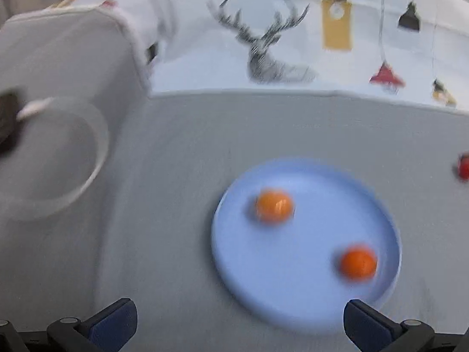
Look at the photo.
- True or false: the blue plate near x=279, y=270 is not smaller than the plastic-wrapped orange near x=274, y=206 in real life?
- True.
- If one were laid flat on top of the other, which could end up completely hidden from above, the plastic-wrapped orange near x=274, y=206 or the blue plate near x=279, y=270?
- The plastic-wrapped orange.
